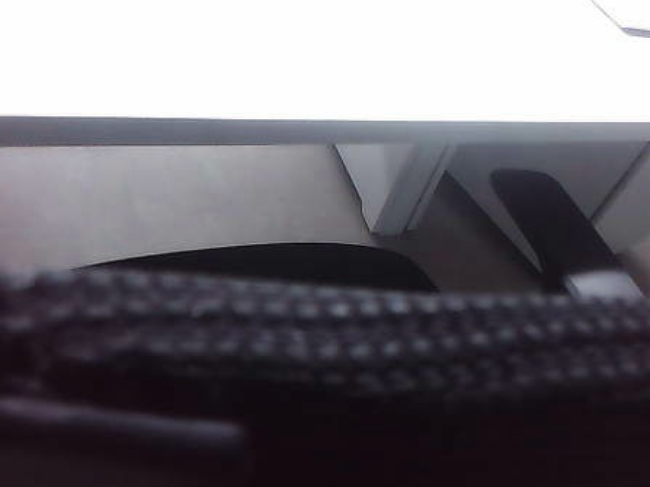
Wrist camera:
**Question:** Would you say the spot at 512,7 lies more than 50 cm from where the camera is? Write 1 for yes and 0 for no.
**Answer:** 1

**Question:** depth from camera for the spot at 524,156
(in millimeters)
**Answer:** 1522

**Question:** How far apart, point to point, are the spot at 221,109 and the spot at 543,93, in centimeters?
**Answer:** 30.9

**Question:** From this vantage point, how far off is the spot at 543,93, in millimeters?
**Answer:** 593

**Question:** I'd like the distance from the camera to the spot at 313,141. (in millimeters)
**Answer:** 489

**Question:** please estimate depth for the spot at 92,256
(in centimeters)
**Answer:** 129.0

